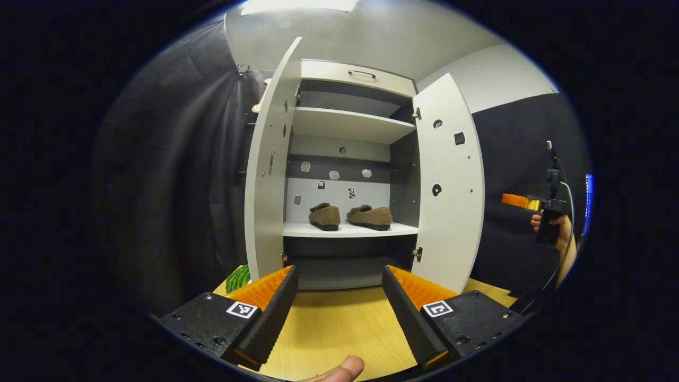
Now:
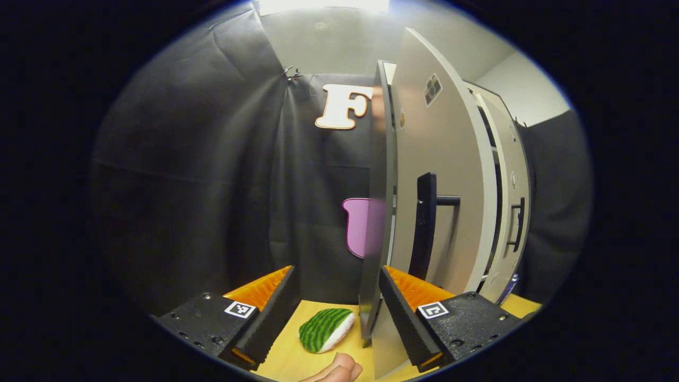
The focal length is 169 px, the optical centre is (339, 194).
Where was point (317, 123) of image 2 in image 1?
[253, 109]
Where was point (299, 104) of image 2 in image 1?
[244, 94]
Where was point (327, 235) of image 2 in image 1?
hidden
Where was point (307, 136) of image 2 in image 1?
[245, 119]
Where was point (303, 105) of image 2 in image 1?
[246, 95]
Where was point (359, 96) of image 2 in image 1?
hidden
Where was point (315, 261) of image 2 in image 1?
hidden
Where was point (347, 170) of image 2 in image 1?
hidden
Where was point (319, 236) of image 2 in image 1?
hidden
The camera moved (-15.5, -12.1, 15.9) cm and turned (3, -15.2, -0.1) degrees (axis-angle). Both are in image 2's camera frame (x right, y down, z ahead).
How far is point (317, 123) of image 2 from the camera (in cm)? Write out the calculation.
In image 1: (253, 109)
Lens distortion: too large to triangulate
Estimated depth ≈ 68.6 cm
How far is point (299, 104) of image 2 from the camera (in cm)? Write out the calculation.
In image 1: (244, 94)
Lens distortion: too large to triangulate
Estimated depth ≈ 71.2 cm
